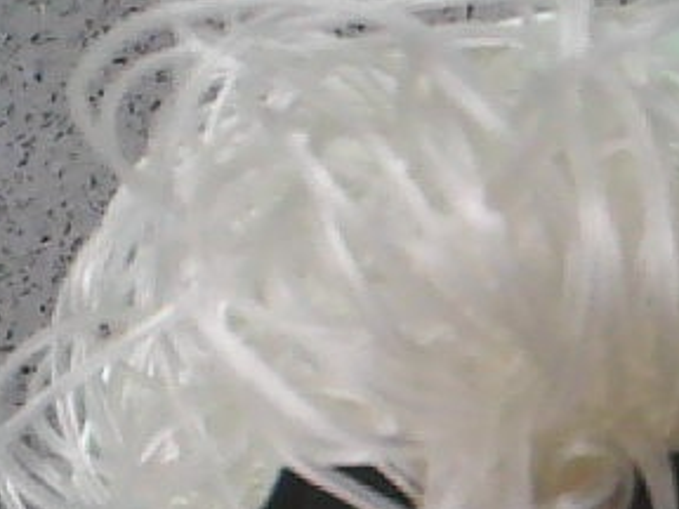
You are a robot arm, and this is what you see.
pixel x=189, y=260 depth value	12.6cm
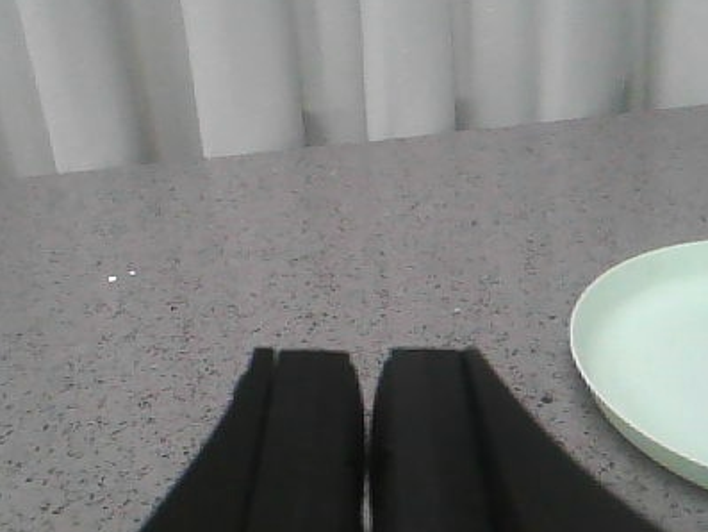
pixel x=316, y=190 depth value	61.1cm
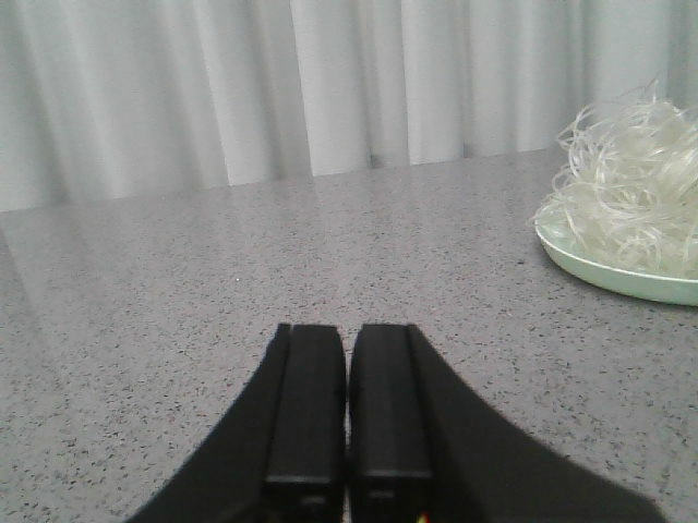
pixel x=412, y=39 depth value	64.7cm
